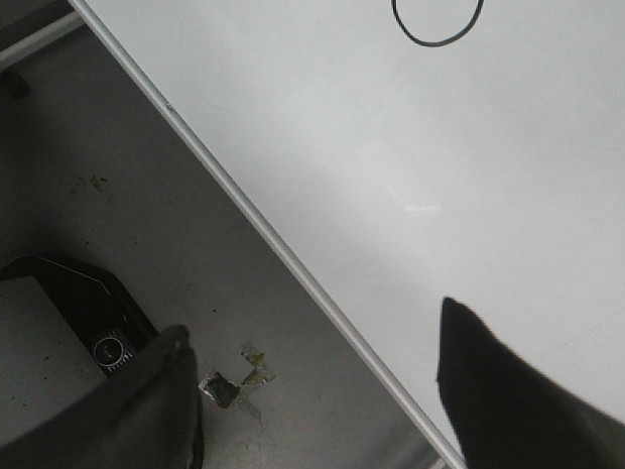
Q1. How far would I have to move to get from the grey floor at (x=114, y=194) to the spot at pixel (x=411, y=152) in a straight line in inches? Reply in plain English.
A1. Approximately 38.2 inches.

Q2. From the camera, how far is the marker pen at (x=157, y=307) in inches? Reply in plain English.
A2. No marker pen in view, so I can't say.

